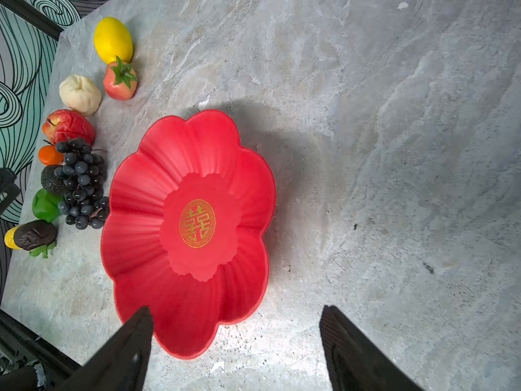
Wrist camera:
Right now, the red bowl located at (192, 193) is 0.221 metres from the gripper tips.
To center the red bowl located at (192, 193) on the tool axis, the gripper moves 0.057 metres to the left and 0.048 metres down.
